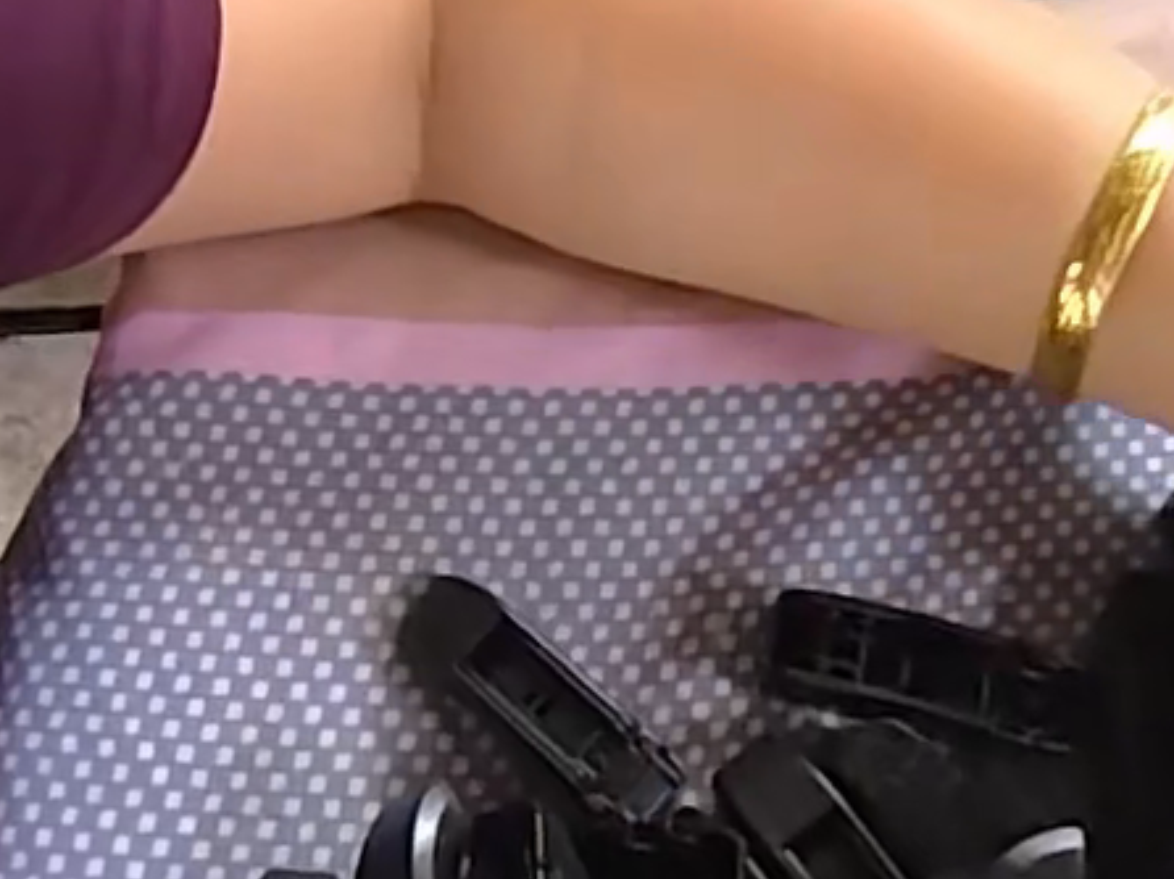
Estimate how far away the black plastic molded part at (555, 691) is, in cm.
25.7
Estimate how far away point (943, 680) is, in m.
0.248
